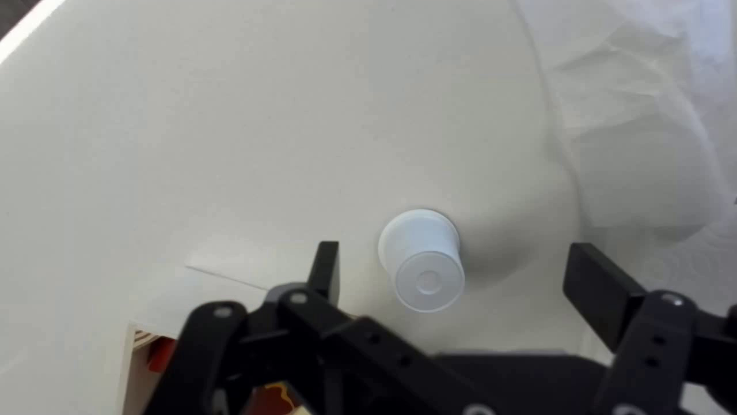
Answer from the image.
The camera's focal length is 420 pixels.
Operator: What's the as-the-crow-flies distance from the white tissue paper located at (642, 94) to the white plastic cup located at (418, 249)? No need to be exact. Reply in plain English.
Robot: Taking depth into account, the white tissue paper located at (642, 94) and the white plastic cup located at (418, 249) are 0.14 metres apart.
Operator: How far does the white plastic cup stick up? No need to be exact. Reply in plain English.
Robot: In this pose, the height of the white plastic cup is 0.05 metres.
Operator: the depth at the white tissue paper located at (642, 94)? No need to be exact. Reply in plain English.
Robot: The distance between the lens and the white tissue paper located at (642, 94) is 0.22 metres.
